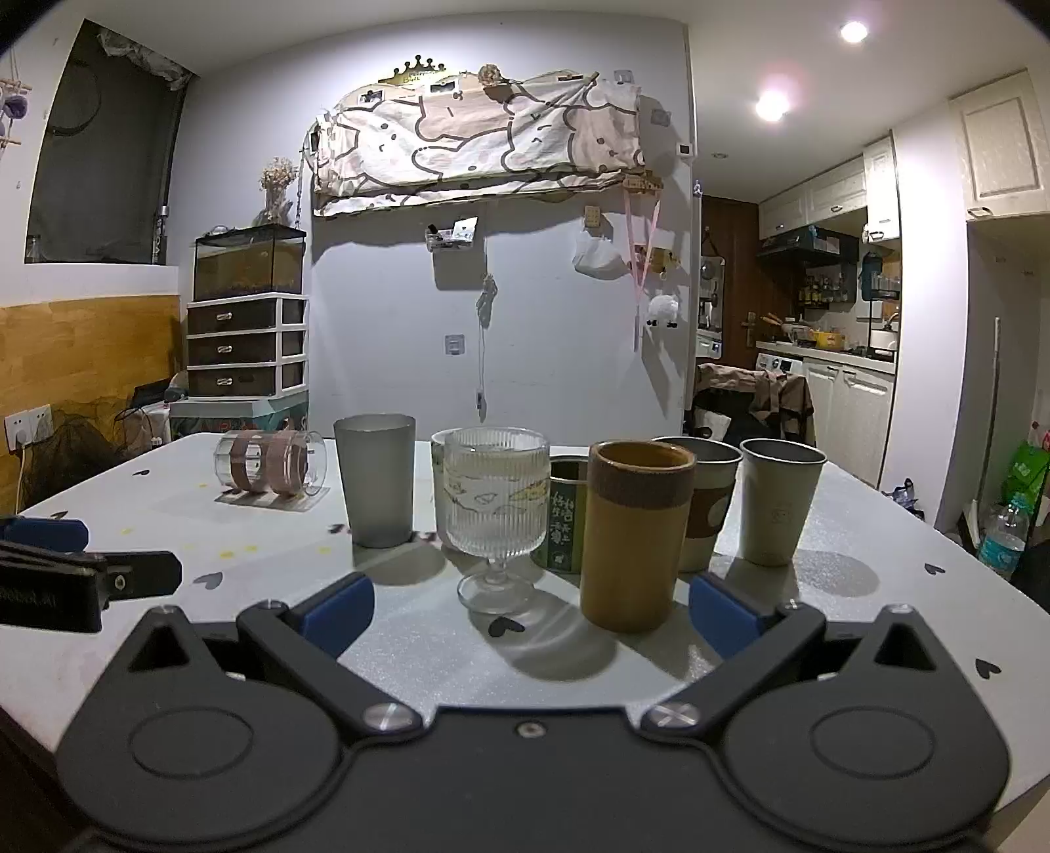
**A mislabeled point sits on the tan cup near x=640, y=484 although it was supposed to mark the grey tumbler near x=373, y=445. Is the mistake an offset to the left or right?**
right

**From the camera's angle, does the grey tumbler head right if it's pushed away from the tan cup?**
no

